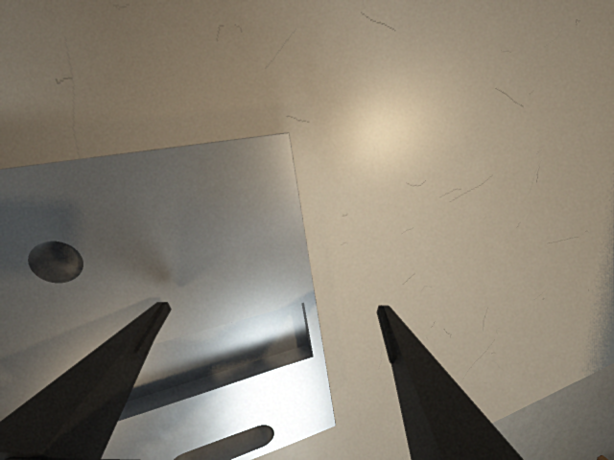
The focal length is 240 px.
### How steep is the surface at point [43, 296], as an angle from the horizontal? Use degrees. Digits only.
0

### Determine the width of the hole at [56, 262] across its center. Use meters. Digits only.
0.02

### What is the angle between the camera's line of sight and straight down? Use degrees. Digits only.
19

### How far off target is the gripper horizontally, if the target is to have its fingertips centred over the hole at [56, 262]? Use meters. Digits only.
0.09

